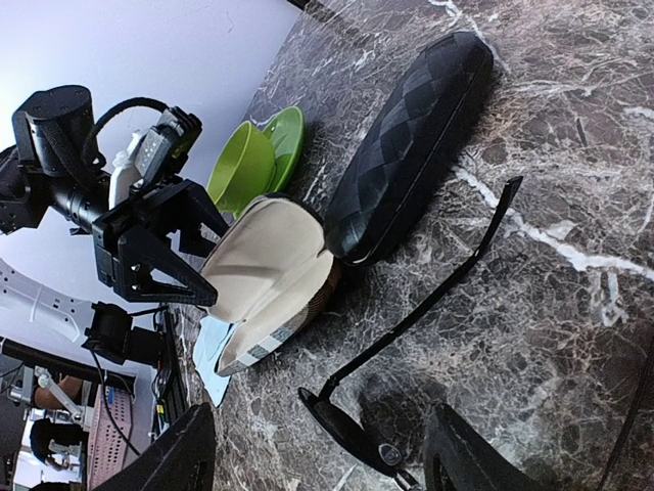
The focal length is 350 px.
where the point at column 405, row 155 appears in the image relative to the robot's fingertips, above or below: Above
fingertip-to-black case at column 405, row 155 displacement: 44 mm to the right / 55 mm up / 113 mm forward
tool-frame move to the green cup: 77 mm to the left / 6 mm up / 286 mm forward
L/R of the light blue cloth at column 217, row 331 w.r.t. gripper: Left
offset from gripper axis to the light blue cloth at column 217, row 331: 118 mm to the left / 170 mm down
